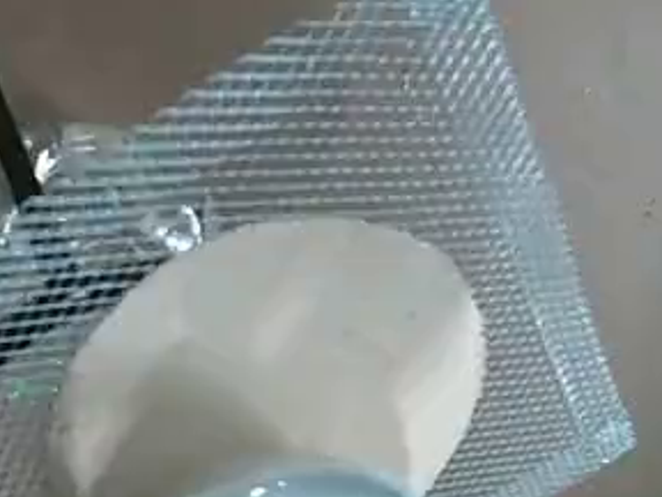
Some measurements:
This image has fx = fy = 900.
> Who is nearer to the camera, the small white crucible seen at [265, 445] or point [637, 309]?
the small white crucible seen at [265, 445]
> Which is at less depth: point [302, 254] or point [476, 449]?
point [302, 254]
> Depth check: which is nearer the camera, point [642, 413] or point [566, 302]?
point [566, 302]
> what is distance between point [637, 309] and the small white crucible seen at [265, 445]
roughly 29.4cm
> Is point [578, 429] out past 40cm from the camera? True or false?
false
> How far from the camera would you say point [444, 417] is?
roughly 17.8cm
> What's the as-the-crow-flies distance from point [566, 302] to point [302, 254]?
roughly 5.8cm
